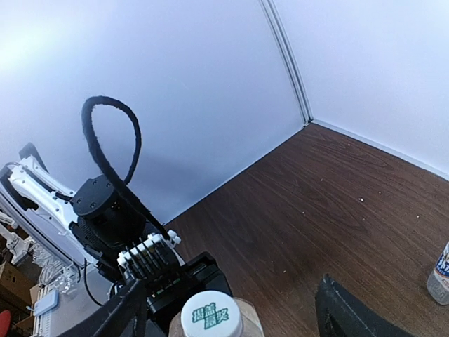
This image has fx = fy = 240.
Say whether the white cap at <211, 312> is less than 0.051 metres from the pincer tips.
yes
